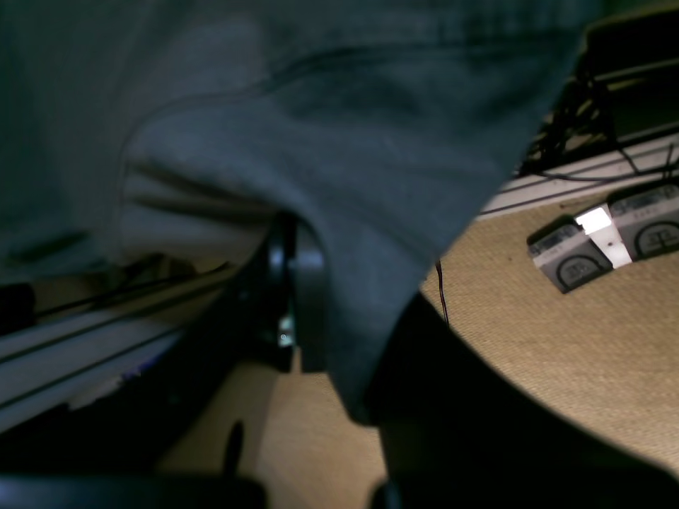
Input: Need depth of point (651,205) from the camera. Use inches. Tell me briefly.
Output: About 25.0 inches from the camera.
Input: For this image, determine the depth of point (337,448). Use inches. Answer in a sentence.
Output: That's 45.0 inches.
Input: How long would a straight line from point (170,312) to point (66,319) be in inches? Tell me briefly.
Output: Around 3.9 inches, point to point.
Input: Work out how far point (633,293) is from the camera's viewpoint. Use inches. Answer in a sentence.
Output: It's about 27.6 inches away.
Input: What depth would a depth sensor at the camera report for point (66,319) in inches? Tell me briefly.
Output: About 13.1 inches.
